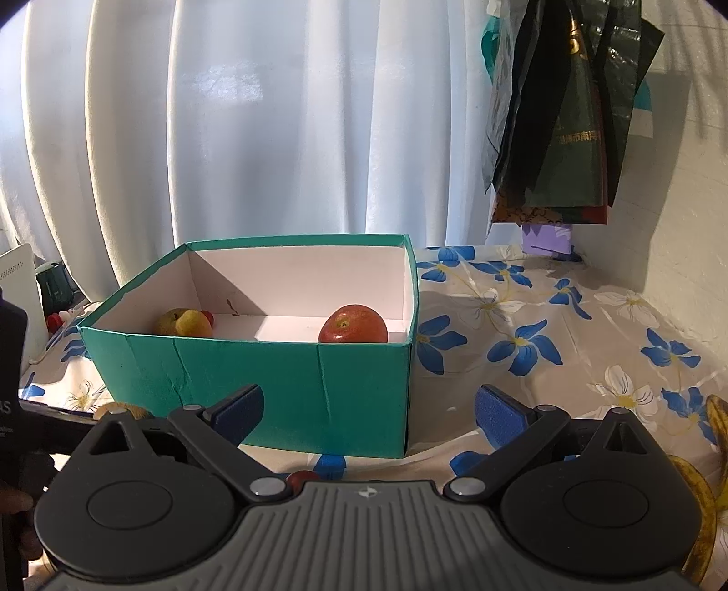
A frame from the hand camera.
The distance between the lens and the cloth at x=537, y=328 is 35.8 centimeters.
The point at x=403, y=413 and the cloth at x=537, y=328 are 23.1 centimeters apart.
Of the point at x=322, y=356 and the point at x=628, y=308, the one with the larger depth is the point at x=628, y=308.
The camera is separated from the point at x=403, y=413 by 21.2 centimeters.
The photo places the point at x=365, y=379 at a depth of 20.0 centimeters.
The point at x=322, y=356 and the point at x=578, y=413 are 23.7 centimeters apart.
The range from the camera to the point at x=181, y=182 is 45.6 centimeters.
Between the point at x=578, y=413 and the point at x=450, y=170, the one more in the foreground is the point at x=578, y=413.
